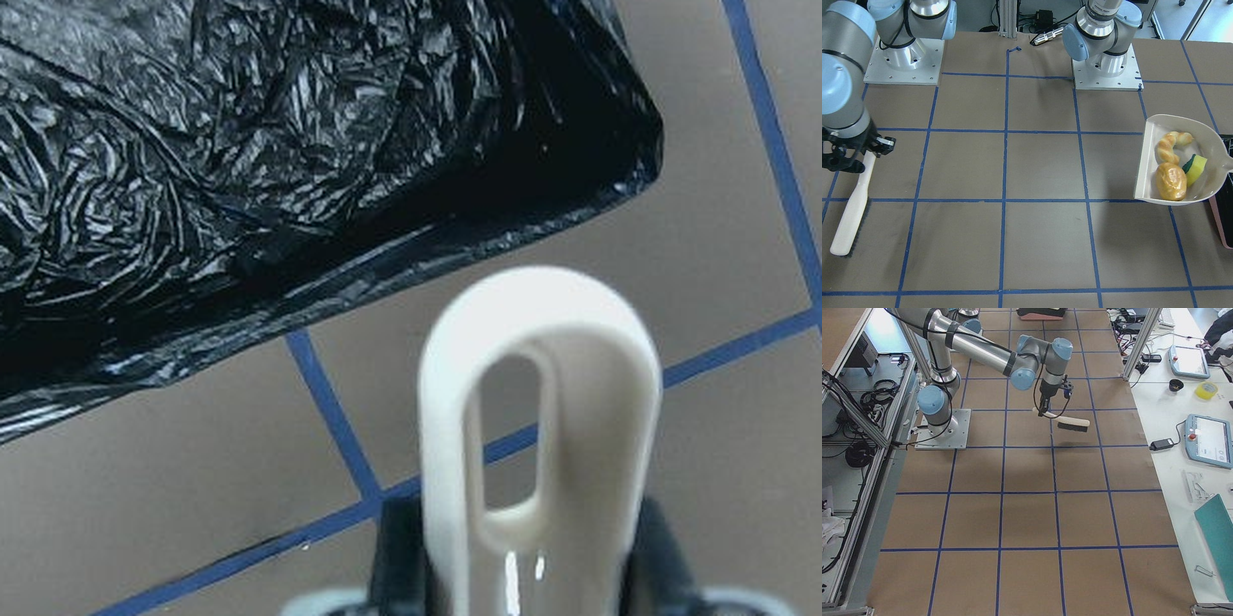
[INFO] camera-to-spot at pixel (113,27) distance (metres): 0.413
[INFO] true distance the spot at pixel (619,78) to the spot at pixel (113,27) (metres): 0.218
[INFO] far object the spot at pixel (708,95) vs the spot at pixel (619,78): spot at pixel (708,95)
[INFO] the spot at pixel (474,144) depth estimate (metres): 0.429
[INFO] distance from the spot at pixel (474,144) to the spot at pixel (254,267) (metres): 0.115
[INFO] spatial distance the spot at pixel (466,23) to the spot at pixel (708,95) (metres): 0.124
